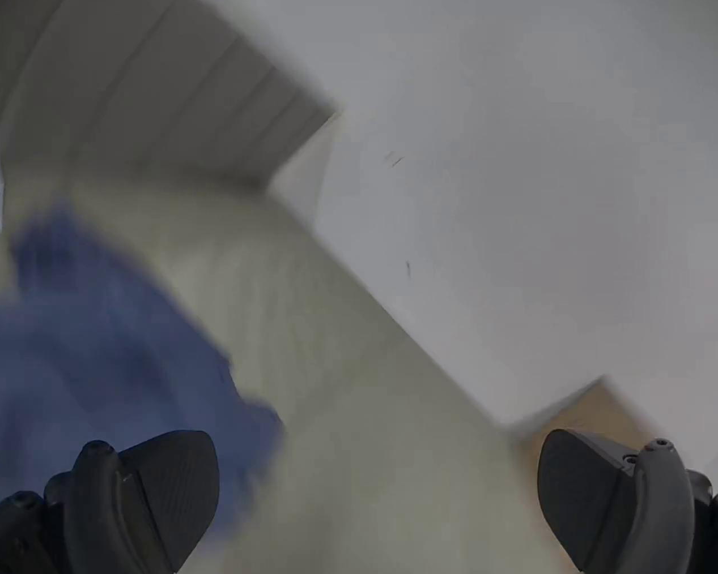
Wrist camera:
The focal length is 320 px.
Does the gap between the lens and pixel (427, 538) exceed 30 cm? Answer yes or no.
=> Yes.
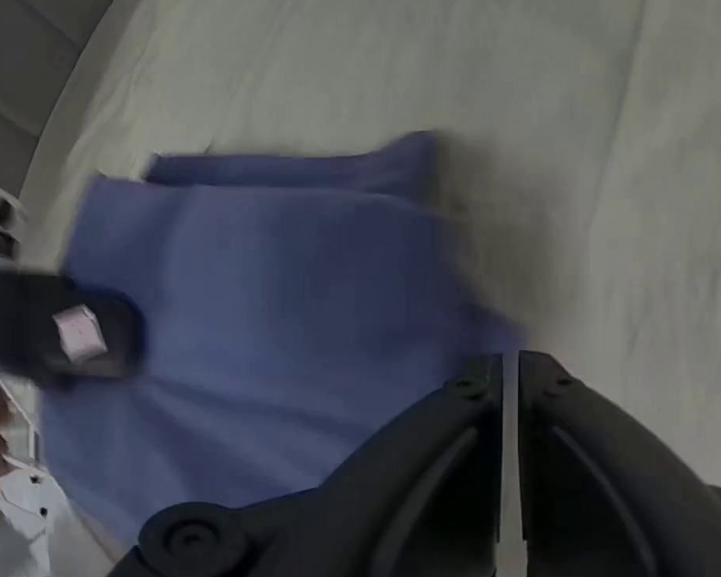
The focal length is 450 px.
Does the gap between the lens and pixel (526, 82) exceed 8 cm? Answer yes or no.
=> Yes.
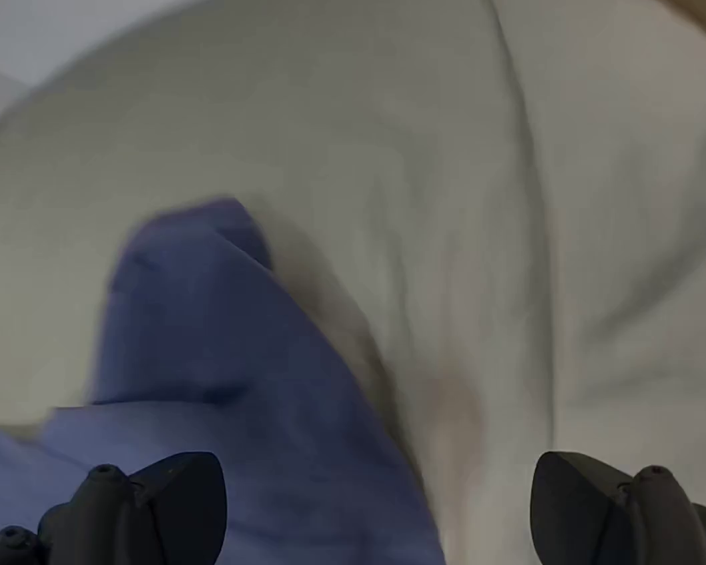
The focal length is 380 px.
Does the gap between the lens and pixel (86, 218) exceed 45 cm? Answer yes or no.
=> No.
